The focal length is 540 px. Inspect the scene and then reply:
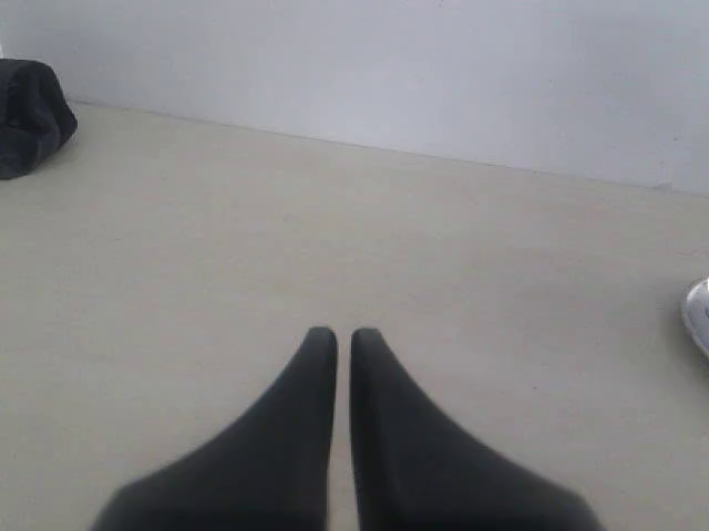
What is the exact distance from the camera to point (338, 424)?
0.112 m

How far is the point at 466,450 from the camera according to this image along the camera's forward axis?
70 mm

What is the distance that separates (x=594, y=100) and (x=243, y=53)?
1.239ft

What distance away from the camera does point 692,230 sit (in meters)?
0.574

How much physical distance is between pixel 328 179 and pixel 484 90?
0.199 m

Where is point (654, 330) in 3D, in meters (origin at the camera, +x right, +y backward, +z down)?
(0.228, -0.416, 0.067)

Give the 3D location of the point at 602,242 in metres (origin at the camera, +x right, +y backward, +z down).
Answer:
(0.237, -0.519, 0.002)

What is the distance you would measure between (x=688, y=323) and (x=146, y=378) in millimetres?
391

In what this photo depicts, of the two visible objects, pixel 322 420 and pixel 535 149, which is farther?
pixel 535 149

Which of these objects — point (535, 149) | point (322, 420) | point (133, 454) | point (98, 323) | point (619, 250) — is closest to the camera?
point (322, 420)

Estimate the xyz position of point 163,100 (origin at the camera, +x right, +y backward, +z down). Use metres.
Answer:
(-0.204, -0.594, -0.153)

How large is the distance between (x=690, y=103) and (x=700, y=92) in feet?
0.046

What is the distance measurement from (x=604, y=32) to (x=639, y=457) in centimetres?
42.3

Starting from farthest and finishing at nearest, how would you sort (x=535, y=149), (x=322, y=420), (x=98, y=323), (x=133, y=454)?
(x=535, y=149) > (x=98, y=323) > (x=133, y=454) > (x=322, y=420)

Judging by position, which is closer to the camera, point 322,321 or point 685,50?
point 322,321

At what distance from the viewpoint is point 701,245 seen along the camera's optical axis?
54.8cm

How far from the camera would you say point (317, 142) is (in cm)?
62.3

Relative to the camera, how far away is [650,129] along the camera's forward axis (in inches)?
24.30

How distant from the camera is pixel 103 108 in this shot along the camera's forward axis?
60.6 cm

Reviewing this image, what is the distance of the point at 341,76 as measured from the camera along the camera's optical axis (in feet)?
1.898

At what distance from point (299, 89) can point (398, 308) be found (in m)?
0.303

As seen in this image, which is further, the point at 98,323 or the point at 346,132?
the point at 346,132

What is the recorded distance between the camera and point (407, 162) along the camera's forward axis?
2.021 ft
